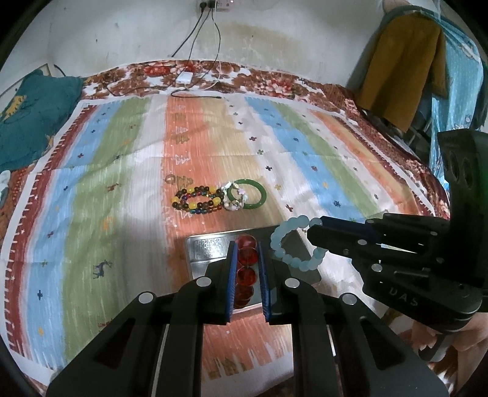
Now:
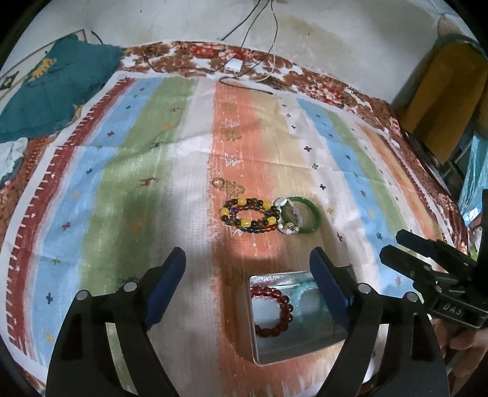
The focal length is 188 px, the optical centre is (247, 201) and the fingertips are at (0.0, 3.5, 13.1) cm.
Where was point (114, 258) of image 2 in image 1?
[90, 251]
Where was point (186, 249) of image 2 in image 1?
[145, 235]
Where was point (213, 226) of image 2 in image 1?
[166, 213]
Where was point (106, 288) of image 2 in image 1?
[84, 274]
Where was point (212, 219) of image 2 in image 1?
[165, 207]
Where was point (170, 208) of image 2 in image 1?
[131, 205]
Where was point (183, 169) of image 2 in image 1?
[141, 173]
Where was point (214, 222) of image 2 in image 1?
[167, 209]
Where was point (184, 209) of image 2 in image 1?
[142, 204]
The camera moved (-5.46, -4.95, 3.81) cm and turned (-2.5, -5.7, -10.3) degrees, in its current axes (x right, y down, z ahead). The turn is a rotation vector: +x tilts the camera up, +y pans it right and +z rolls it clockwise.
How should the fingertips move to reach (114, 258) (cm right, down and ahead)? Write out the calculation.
In image 1: (90, 251)
Lens distortion: too large to triangulate
Estimated depth ≈ 18.8 cm
Right of the camera ≈ -17.0 cm
Down from the camera ≈ 7.3 cm
From the fingertips = (right, down, depth) − fingertips = (-17.0, 7.3, 18.8) − (0.0, 3.5, 13.1) = (-17.0, 3.8, 5.7) cm
Between the fingers? no
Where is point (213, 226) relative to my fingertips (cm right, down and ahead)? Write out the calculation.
In image 1: (166, 213)
Lens distortion: small
Corrected for the turn = (166, 213) rotated by (2.5, 5.7, 10.3) degrees = (187, 192)
Parallax in y = 192 − 226 = -34 px
Pixels from centre = 192 − 201 = -9 px
Depth = (focal length × move down − pixels from centre × move ahead) / parallax = (188 × (-4.95) − (-9) × 3.81) / (-34) = (-930.6 − (-34.29)) / (-34) = -896.31 / (-34) = 26.4 cm
Right of the camera ≈ -4.9 cm
Down from the camera ≈ 3.6 cm
From the fingertips = (right, down, depth) − fingertips = (-4.9, 3.6, 26.4) − (0.0, 3.5, 13.1) = (-4.9, 0.1, 13.3) cm
Between the fingers? no
